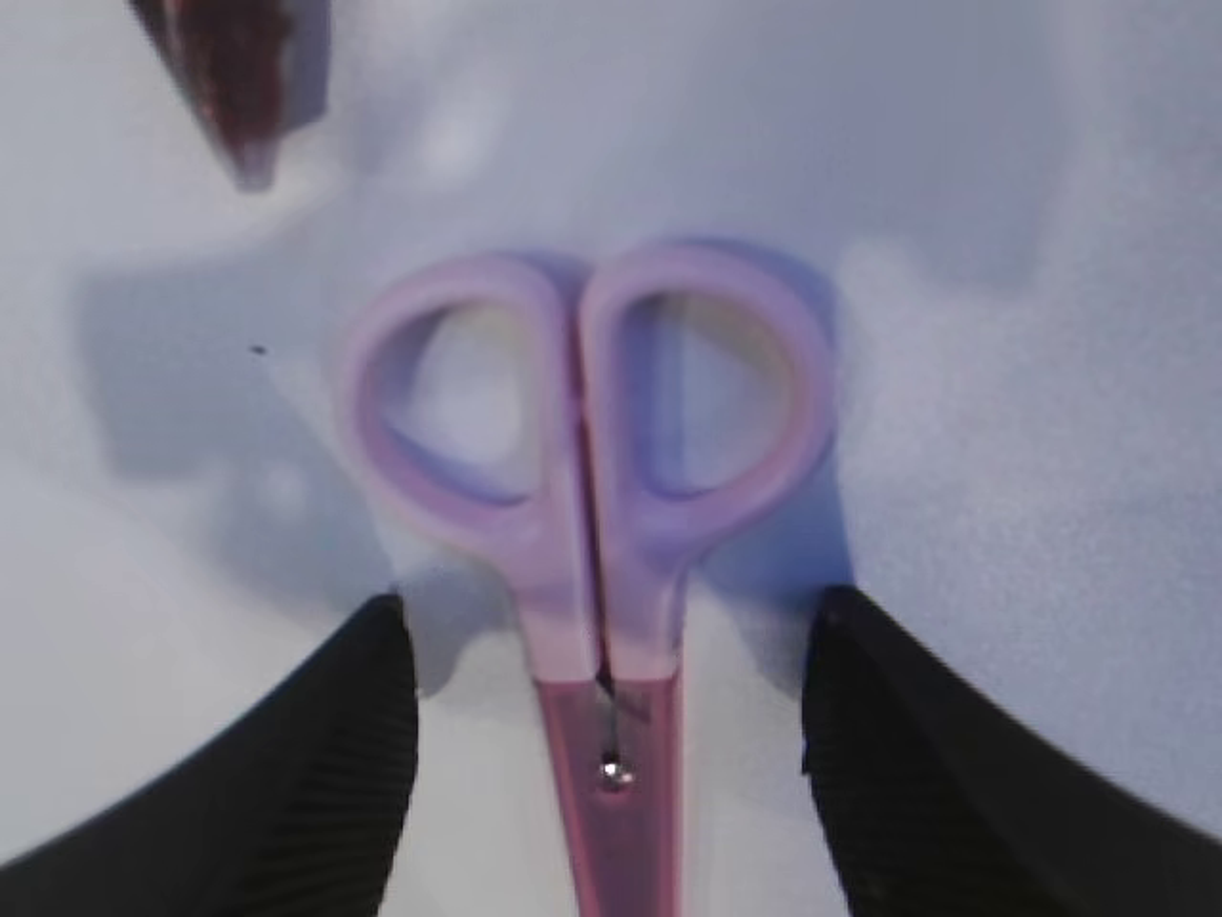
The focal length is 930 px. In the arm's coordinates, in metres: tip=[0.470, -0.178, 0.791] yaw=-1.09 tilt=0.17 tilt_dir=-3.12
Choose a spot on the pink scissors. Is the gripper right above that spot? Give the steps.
Pink scissors: pixel (596, 549)
Spot straight below the gripper: (605, 618)
Error right in the picture ≈ -0.001 m
Error up in the picture ≈ 0.014 m
Picture right, in the arm's axes = (cos(yaw), sin(yaw)) = (cos(-1.09), sin(-1.09)) = (0.462, -0.887)
Picture up, in the arm's axes = (-sin(yaw), cos(yaw)) = (0.887, 0.462)
Move = error right × picture right + error up × picture up = -0.001 × (0.462, -0.887) + 0.014 × (0.887, 0.462) = (0.012, 0.007) m
Goal = tip + move = (0.470, -0.178) + (0.012, 0.007) = (0.482, -0.171) m
Distance to move = √(0.012² + 0.007²) = 0.014 m
Lined up (within 0.02 m)? 0.014 < 0.02, so yes
